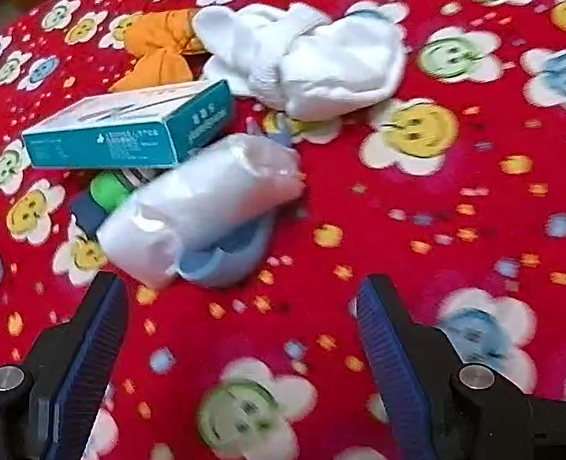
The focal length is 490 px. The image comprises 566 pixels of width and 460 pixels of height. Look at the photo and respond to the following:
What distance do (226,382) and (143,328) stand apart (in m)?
0.04

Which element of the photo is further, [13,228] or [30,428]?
[13,228]

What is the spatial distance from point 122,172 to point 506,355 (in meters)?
0.16

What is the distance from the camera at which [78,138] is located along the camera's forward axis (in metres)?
0.19

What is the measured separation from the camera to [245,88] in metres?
0.21

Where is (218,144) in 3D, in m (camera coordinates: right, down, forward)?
(-0.020, -0.027, 0.151)

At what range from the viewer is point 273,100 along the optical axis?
0.613 feet

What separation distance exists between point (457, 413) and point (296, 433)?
7.8 centimetres

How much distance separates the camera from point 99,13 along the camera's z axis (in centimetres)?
31.5

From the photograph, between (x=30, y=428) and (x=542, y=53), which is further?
(x=542, y=53)

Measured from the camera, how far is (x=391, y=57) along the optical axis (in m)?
0.19

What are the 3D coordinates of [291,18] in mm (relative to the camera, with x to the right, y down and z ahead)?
(4, -85, 184)

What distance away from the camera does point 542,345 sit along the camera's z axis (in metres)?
0.13

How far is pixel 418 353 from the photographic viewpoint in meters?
0.09

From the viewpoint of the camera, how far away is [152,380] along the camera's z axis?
16.6 cm

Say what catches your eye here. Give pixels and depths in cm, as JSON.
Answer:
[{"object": "teal box", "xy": [132, 134], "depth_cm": 17.5}, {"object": "white crumpled plastic bag", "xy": [202, 200], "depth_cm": 15.3}, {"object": "orange cloth", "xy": [163, 46], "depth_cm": 23.2}]

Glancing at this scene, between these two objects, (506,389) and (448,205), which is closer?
(506,389)

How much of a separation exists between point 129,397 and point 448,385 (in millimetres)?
124
